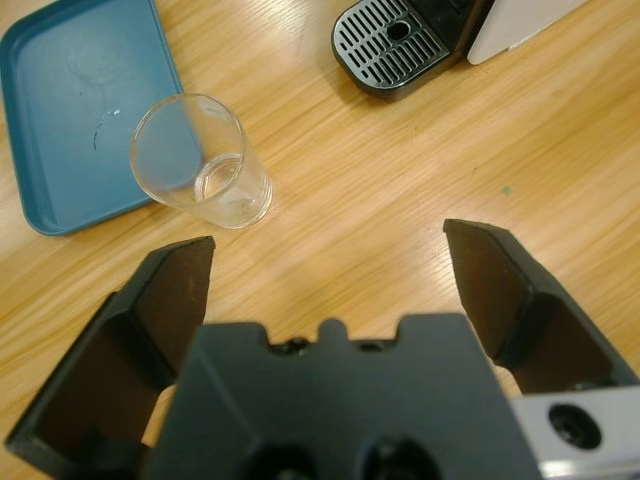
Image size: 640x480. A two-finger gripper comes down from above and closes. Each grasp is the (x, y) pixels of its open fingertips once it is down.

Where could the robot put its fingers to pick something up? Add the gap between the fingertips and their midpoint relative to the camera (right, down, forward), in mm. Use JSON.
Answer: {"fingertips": [[158, 209], [247, 117]], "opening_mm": 90, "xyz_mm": [-87, -68, 208]}

